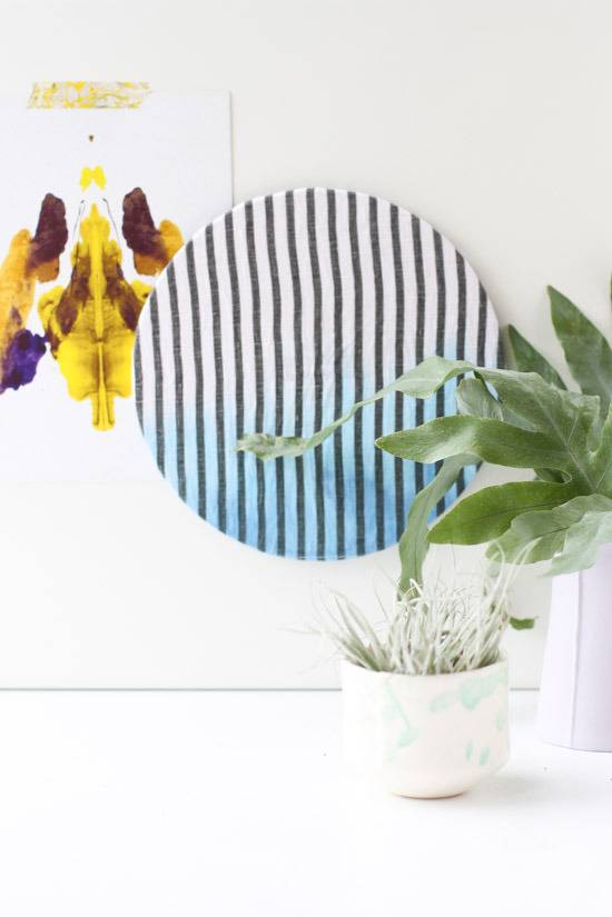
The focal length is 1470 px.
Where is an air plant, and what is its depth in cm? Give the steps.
Pixel: (425, 625)
Edge pixels: (312, 631), (530, 620)
Span in pixels = √((530 - 312)² + (631 - 620)²) = 218 px
Real span ≈ 13.7 cm
Depth = focal length × real span / span in pixels = 1470 × 13.7 / 218 = 92.4 cm
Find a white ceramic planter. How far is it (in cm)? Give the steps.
Pixel: (426, 728)
Edge pixels: (344, 728), (506, 728)
Span in pixels = 506 - 344 = 162 px
Real span ≈ 10.0 cm
Depth = focal length × real span / span in pixels = 1470 × 10.0 / 162 = 90.7 cm
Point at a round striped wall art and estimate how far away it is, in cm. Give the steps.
Pixel: (305, 365)
Edge pixels: (232, 535), (375, 198)
Span in pixels = √((375 - 232)² + (535 - 198)²) = 366 px
Real span ≈ 27.8 cm
Depth = focal length × real span / span in pixels = 1470 × 27.8 / 366 = 111.7 cm
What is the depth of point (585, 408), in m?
0.973
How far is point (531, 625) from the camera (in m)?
1.120
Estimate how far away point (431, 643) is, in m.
0.904
